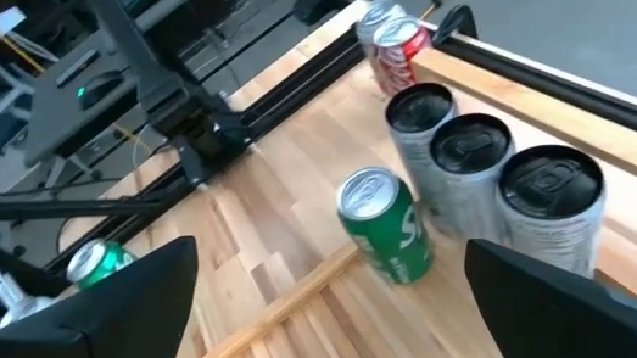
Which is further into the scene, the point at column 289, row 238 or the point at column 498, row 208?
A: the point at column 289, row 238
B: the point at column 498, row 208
A
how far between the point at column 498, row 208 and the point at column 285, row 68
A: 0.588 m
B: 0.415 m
A
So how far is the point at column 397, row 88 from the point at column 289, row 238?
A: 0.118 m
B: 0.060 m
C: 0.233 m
C
